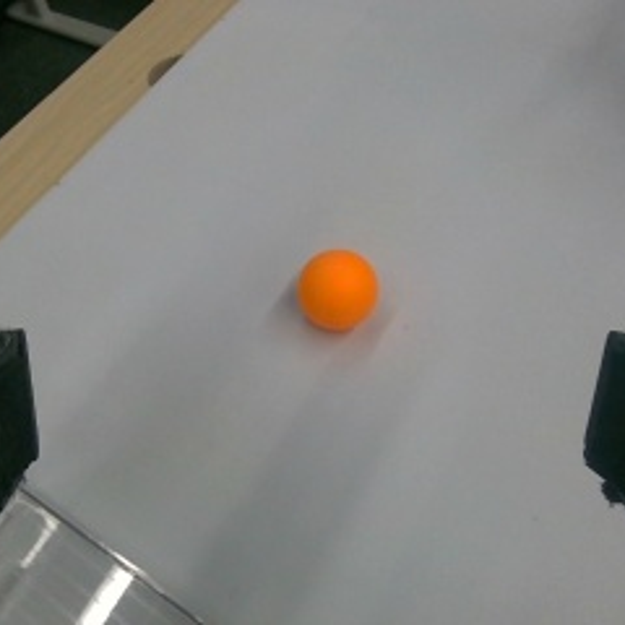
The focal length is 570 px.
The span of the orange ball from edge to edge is 38 mm.
